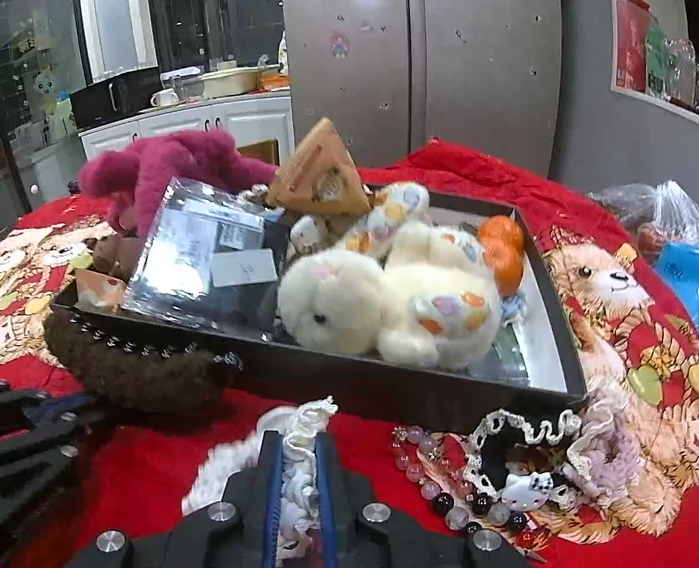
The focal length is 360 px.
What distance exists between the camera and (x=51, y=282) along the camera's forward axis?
26.5 cm

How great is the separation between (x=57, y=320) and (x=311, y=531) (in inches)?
6.69

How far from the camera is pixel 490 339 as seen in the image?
5.88 inches

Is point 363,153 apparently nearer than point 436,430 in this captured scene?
No

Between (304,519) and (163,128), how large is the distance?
190.2 cm

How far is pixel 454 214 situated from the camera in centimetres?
30.8

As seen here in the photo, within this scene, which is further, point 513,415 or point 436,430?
point 436,430

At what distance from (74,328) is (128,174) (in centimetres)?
10.6

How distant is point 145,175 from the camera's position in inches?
6.91

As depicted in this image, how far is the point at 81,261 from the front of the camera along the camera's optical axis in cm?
29.3

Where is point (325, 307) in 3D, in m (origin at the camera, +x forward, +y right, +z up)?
(0.154, -0.010, -0.010)

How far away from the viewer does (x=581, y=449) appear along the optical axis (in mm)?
114

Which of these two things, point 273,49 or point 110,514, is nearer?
point 110,514

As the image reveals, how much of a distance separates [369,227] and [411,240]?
0.027m

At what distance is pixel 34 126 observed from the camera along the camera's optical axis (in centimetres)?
148.6

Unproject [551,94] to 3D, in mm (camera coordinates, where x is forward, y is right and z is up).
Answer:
(942, 684, 650)

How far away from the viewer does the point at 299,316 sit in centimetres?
16.1
